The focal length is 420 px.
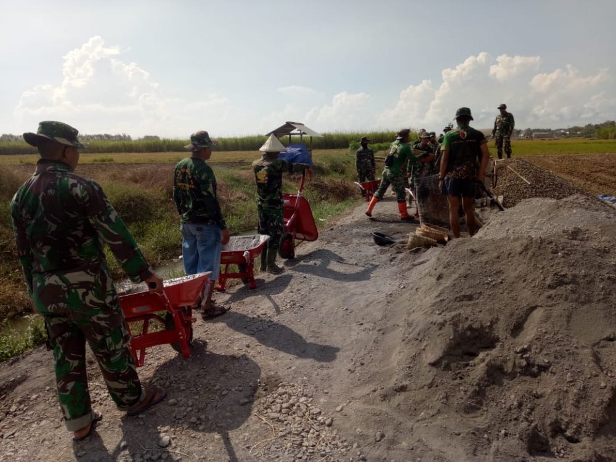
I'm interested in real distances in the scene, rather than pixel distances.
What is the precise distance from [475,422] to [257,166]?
4435mm

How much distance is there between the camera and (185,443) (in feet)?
9.41

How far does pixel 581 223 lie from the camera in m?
4.14

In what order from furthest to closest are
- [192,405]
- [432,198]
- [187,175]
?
[432,198]
[187,175]
[192,405]

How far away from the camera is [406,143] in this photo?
8.90m

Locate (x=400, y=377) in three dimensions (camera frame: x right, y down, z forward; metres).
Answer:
(0.69, 1.10, 3.15)

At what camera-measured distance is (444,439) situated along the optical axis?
2.61 meters

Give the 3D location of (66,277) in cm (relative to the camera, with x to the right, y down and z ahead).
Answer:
(-153, 29, 268)

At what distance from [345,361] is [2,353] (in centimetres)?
424

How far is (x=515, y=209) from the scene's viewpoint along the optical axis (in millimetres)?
5301

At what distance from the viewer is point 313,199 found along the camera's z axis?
1585cm

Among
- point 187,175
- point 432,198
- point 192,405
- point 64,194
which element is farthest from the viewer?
point 432,198

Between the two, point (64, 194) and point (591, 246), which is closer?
point (64, 194)

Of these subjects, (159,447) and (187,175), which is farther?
(187,175)

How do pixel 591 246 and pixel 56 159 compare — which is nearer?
pixel 56 159

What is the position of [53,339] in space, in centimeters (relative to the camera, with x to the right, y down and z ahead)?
(-170, 72, 283)

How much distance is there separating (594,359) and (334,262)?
4.20 m

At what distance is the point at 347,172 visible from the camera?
22250mm

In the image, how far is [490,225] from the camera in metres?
5.14

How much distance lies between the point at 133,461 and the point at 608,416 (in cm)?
293

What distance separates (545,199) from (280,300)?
11.7 ft

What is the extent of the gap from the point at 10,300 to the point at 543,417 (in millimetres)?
8127

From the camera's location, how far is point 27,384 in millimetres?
4016
